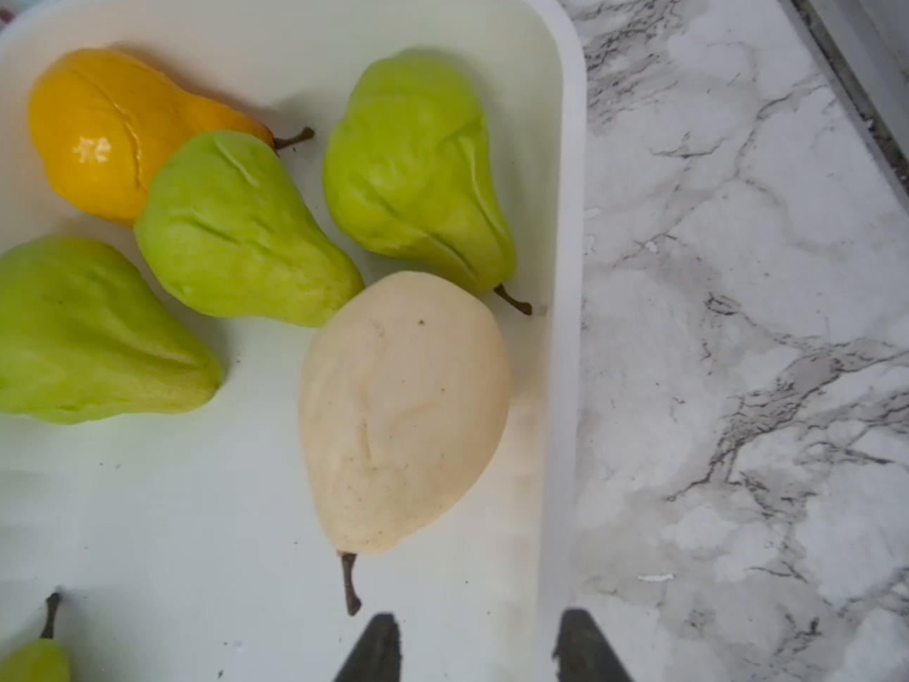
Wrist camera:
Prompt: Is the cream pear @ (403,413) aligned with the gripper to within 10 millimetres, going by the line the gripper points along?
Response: no

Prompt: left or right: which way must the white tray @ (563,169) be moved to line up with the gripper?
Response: left

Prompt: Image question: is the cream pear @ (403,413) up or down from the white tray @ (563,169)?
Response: down

